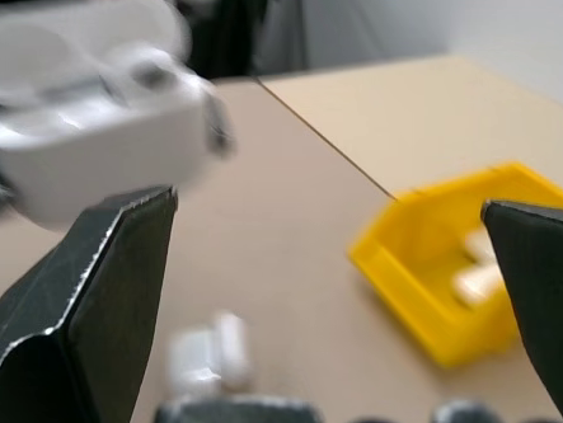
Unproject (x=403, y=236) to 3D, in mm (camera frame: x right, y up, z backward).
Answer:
(93, -19, -381)

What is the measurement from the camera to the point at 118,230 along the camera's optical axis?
0.240 ft

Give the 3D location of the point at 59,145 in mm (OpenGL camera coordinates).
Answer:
(-61, 18, -137)

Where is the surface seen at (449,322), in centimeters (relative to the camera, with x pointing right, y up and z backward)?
(10.5, -6.9, -31.5)

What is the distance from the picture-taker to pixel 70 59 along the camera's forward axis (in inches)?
5.96

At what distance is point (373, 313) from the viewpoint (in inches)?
14.74

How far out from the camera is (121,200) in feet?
0.29

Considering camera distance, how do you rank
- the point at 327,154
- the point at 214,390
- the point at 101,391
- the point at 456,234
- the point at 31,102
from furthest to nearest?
the point at 327,154, the point at 456,234, the point at 214,390, the point at 31,102, the point at 101,391

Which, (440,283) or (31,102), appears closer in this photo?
(31,102)

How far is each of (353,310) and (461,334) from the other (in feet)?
0.28

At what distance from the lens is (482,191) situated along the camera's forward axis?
40.3 centimetres

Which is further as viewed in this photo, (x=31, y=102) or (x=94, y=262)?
(x=31, y=102)

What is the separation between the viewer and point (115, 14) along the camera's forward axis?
156 millimetres

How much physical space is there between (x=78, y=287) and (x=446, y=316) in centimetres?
29.1

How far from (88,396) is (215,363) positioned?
0.27 metres

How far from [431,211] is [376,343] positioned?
109mm

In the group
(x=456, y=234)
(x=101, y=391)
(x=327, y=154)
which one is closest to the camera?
(x=101, y=391)

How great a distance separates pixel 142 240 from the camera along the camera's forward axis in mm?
82

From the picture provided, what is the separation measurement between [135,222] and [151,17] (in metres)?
0.10

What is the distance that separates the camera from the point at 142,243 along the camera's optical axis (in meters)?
0.08

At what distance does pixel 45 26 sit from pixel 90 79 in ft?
0.07

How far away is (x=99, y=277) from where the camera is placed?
6.6 centimetres
